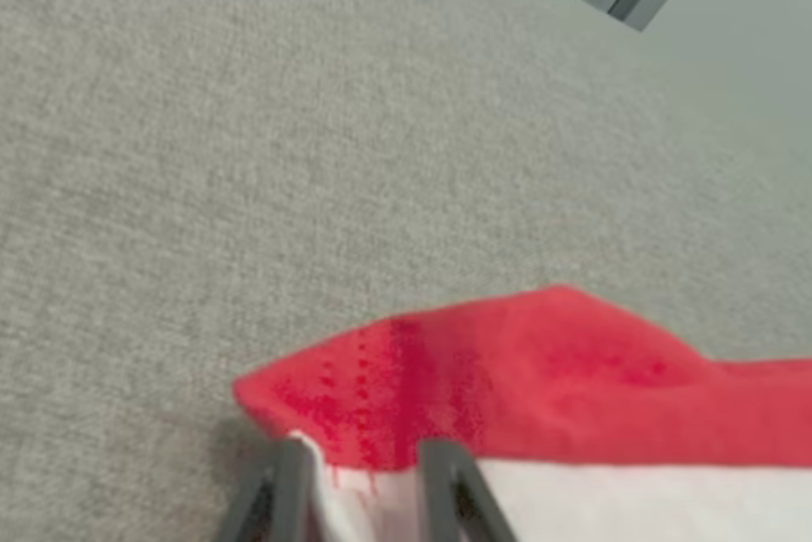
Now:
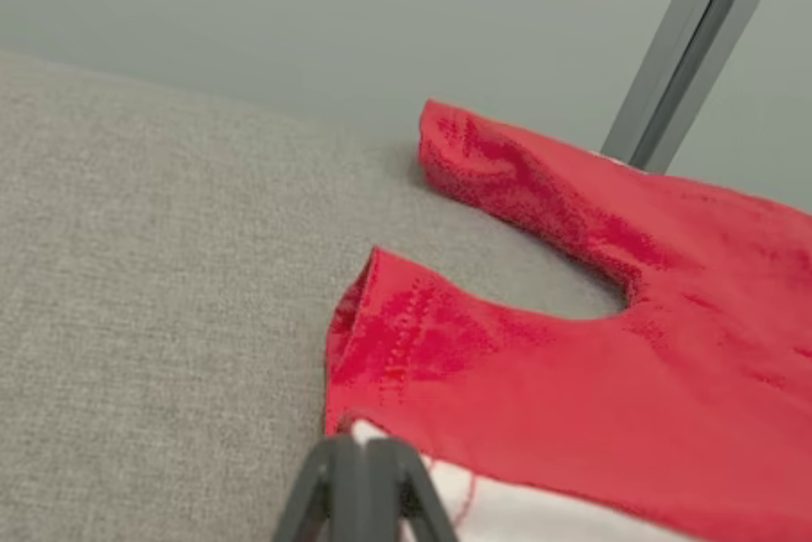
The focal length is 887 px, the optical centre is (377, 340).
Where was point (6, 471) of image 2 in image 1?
out of view
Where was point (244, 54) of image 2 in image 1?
out of view
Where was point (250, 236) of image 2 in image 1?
out of view
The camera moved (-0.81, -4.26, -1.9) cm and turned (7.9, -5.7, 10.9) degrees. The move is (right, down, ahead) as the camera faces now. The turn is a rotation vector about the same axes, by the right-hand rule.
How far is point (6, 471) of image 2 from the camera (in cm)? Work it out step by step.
Same point in image 1: out of view, so can't triangulate
Depth ≈ 17.1 cm
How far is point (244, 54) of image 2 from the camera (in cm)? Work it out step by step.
Same point in image 1: out of view, so can't triangulate
Depth ≈ 55.2 cm
